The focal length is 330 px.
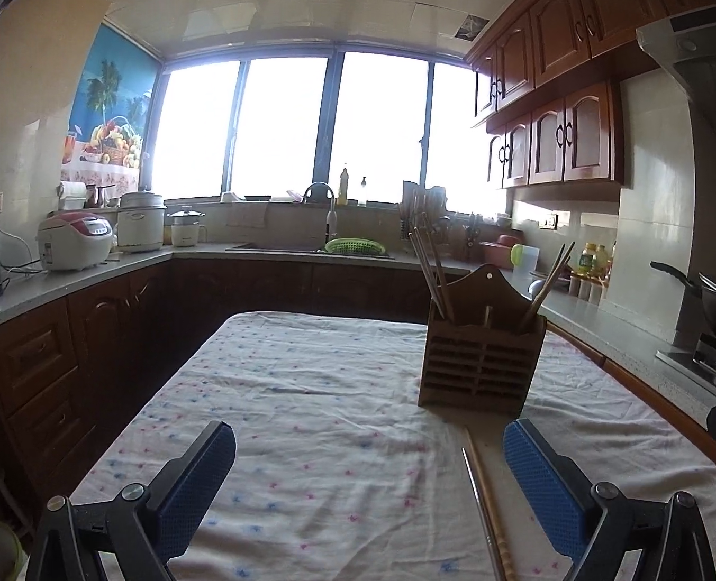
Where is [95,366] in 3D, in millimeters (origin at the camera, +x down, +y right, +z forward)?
(222, -898, 820)

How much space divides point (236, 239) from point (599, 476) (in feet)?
6.564

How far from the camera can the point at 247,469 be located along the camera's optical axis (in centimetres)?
25.1

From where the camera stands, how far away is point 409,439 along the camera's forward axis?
0.317 metres

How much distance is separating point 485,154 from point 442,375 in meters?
1.959

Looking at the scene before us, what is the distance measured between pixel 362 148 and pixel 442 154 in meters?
0.531

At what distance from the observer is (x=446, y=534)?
0.192 m

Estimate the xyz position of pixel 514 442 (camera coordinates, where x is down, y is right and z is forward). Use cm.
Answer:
(5.0, 5.3, 9.2)

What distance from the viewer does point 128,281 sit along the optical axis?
3.405ft

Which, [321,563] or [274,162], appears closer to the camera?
[321,563]

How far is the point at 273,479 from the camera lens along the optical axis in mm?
244

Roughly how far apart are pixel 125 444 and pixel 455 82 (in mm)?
2501

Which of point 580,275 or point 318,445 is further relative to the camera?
point 580,275

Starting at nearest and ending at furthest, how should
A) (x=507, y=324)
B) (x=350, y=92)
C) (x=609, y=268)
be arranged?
(x=507, y=324) < (x=609, y=268) < (x=350, y=92)

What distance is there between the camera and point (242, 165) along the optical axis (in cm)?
200.2

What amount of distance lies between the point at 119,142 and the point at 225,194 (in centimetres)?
87.7

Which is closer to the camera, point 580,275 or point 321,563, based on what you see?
point 321,563

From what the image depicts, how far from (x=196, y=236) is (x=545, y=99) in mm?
1870

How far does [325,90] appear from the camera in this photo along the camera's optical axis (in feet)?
6.214

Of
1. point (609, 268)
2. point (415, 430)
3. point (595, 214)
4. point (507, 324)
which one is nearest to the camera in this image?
point (415, 430)

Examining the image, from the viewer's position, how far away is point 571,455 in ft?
0.913

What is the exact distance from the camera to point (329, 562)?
164 mm

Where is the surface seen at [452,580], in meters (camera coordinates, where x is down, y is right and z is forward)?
(0.195, 0.063, 0.149)
